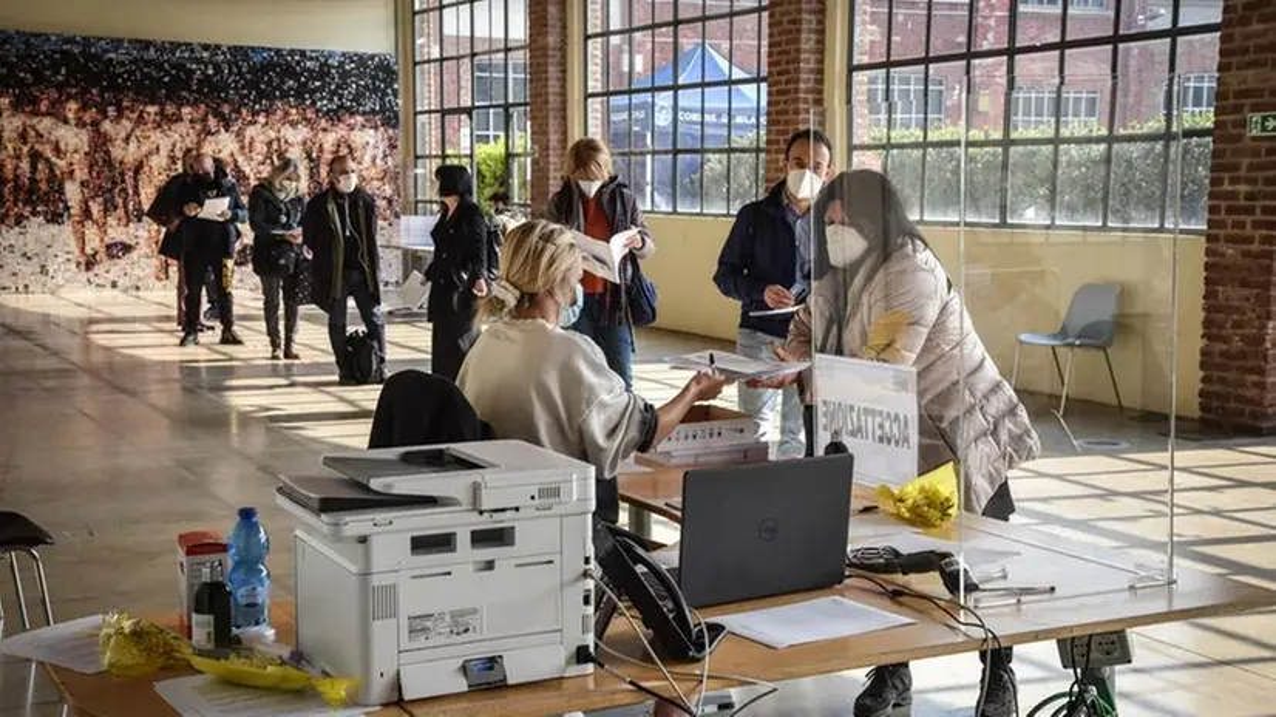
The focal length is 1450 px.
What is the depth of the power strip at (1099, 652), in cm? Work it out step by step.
Edges: (1058, 656), (1131, 646)
Physical size ≈ 14.5 cm
Size in pixels = √((1131 - 1058)² + (656 - 646)²) = 74 px
Distance from the camera = focal length × physical size / size in pixels = 1450 × 14.5 / 74 = 284.1 cm
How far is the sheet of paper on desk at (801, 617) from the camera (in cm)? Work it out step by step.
Edges: (712, 619), (914, 623)
Physical size ≈ 36.3 cm
Size in pixels = √((914 - 712)² + (623 - 619)²) = 202 px
Distance from the camera = focal length × physical size / size in pixels = 1450 × 36.3 / 202 = 260.6 cm
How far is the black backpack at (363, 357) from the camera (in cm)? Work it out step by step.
Edges: (361, 329), (361, 384)
Physical size ≈ 38.2 cm
Size in pixels = 384 - 329 = 55 px
Distance from the camera = focal length × physical size / size in pixels = 1450 × 38.2 / 55 = 1007.1 cm
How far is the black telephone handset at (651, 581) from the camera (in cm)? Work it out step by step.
Edges: (593, 519), (716, 644)
Physical size ≈ 29.6 cm
Size in pixels = √((716 - 593)² + (644 - 519)²) = 175 px
Distance from the camera = focal length × physical size / size in pixels = 1450 × 29.6 / 175 = 245.3 cm
